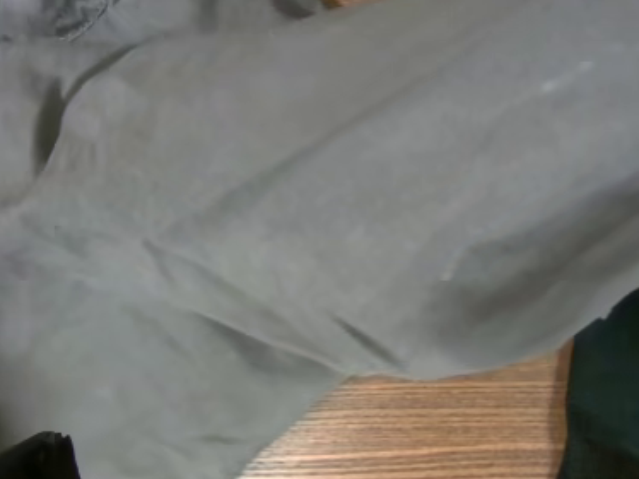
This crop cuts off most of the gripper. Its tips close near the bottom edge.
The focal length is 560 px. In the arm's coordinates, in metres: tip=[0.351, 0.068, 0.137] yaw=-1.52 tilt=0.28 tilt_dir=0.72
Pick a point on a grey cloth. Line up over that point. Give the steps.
Grey cloth: pixel (197, 209)
Where the gripper would land: (384, 273)
Offset right in the image ≈ -0.081 m
Offset up in the image ≈ 0.025 m
Image right, in the arm's axes = (cos(yaw), sin(yaw)) = (cos(-1.52), sin(-1.52)) = (0.051, -0.999)
Image up, in the arm's axes = (-sin(yaw), cos(yaw)) = (0.999, 0.051)
Move = offset right × image right + offset up × image up = -0.081 × (0.051, -0.999) + 0.025 × (0.999, 0.051) = (0.021, 0.082) m
New position = tip + move = (0.351, 0.068) + (0.021, 0.082) = (0.372, 0.150) m
Distance to move = √(0.021² + 0.082²) = 0.085 m
Lined up before the move (within 0.02 m)? 0.085 ≥ 0.02, so no
